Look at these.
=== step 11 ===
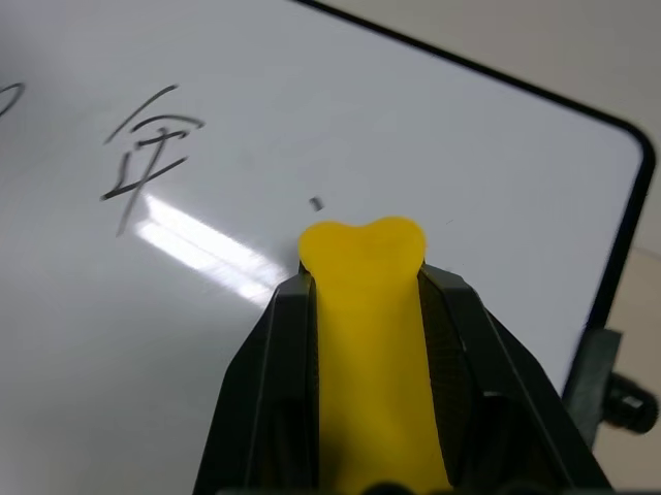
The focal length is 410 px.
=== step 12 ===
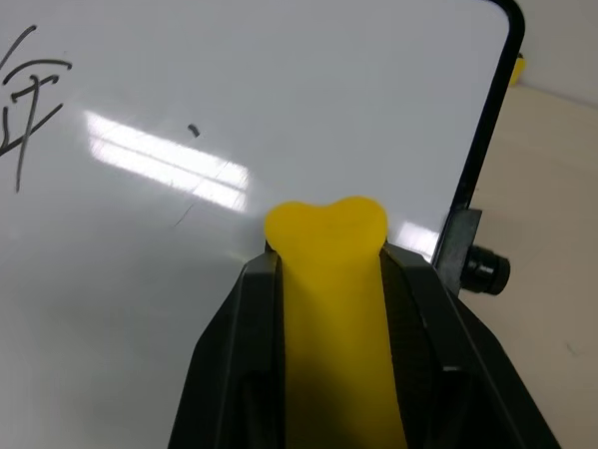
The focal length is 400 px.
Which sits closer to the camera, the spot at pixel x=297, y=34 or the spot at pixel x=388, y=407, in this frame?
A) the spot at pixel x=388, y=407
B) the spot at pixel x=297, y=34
A

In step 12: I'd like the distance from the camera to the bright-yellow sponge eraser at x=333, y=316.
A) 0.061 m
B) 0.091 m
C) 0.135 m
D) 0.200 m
B

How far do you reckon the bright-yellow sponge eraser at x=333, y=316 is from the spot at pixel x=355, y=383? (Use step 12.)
0.015 m

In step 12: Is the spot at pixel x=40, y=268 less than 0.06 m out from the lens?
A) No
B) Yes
A

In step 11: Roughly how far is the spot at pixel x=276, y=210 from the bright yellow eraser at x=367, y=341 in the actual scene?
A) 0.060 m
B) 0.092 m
A

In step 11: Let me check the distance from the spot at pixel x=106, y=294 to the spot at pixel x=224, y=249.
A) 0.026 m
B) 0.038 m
B

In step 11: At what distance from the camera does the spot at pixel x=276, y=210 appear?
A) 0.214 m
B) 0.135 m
B

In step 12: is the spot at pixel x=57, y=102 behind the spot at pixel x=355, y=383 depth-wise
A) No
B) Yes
B

